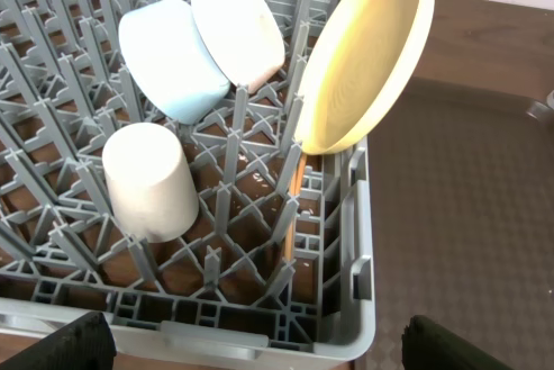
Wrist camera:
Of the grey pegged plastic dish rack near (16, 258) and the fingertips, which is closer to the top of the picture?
The grey pegged plastic dish rack near (16, 258)
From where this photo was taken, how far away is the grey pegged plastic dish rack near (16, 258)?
~295 mm
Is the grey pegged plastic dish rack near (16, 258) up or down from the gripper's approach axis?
Down
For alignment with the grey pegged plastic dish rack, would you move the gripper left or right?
Left
